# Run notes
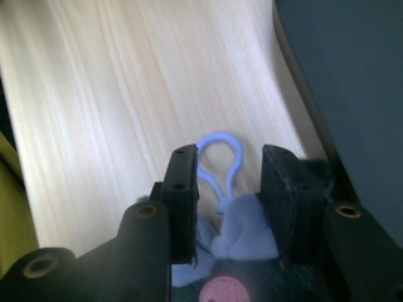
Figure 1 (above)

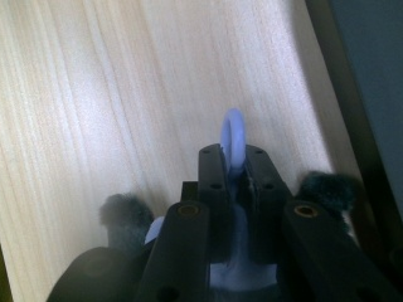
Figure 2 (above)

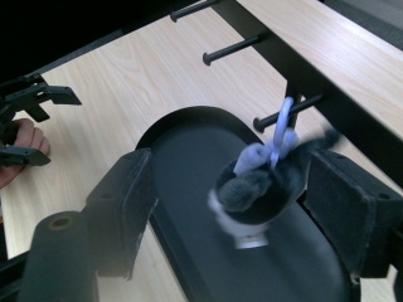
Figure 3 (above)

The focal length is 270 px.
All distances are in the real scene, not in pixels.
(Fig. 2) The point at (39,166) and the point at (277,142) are 11.4 cm apart.
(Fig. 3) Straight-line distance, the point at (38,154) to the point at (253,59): 32.6 cm.
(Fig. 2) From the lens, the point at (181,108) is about 11.9 cm away.
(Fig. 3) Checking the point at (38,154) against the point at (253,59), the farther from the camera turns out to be the point at (253,59).
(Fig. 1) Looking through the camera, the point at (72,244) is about 16.1 cm away.
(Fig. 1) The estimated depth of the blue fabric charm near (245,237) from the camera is 10.4 cm.
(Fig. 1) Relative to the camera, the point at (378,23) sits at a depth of 12.9 cm.
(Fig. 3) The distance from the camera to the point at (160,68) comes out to 45.1 cm.
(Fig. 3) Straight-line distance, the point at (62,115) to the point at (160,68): 17.2 cm.
